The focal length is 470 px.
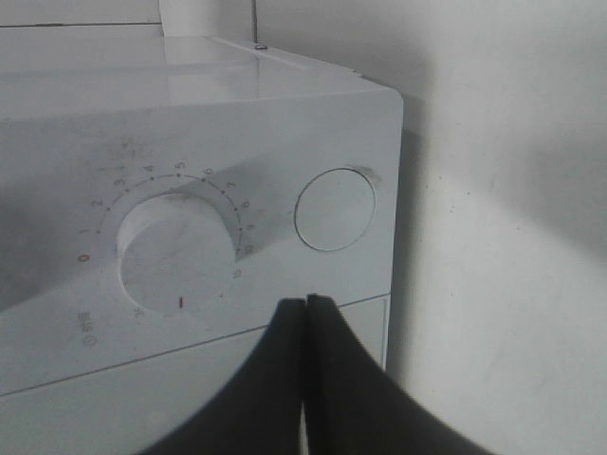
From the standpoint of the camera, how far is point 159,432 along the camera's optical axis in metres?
0.19

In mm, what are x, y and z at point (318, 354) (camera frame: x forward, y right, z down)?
(89, 3, 27)

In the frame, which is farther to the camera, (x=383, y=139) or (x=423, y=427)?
(x=383, y=139)

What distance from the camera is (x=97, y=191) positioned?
0.15 meters

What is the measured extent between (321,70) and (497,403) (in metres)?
0.16

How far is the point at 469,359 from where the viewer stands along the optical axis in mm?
195

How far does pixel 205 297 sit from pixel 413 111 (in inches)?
4.63

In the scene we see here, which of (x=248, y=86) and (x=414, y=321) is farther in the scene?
(x=414, y=321)

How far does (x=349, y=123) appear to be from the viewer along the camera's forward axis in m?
0.17

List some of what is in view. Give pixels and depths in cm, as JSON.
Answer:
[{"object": "round button", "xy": [334, 209], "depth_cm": 18.5}, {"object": "dial", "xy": [177, 250], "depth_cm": 14.8}]

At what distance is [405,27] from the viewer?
0.20m

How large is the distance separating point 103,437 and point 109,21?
2.755ft

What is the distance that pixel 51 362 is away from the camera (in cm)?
16.4

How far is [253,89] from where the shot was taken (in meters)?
0.17

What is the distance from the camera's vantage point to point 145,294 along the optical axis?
149 mm

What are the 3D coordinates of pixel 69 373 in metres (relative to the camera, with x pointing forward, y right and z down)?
(0.168, -0.082, 0.058)

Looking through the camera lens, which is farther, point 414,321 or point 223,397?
point 414,321

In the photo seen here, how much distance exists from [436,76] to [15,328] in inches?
6.89
